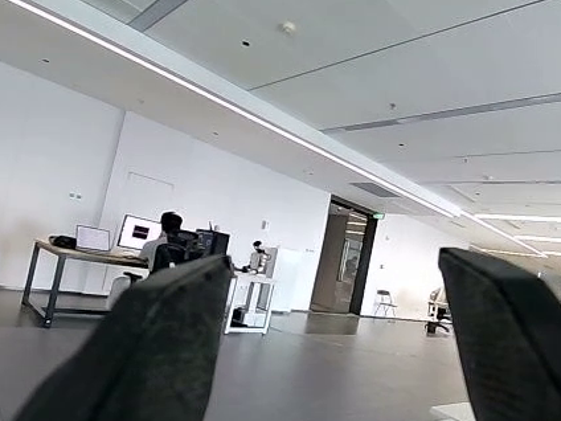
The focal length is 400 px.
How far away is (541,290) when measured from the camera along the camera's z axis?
0.06 meters

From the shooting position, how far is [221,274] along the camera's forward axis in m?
0.09

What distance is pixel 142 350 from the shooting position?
61 mm

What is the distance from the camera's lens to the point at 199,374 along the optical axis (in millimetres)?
78

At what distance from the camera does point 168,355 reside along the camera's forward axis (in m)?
0.07

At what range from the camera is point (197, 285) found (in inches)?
3.19

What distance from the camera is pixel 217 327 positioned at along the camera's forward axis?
0.09m

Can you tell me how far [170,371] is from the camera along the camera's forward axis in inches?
2.66

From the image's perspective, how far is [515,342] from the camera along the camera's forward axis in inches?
2.38
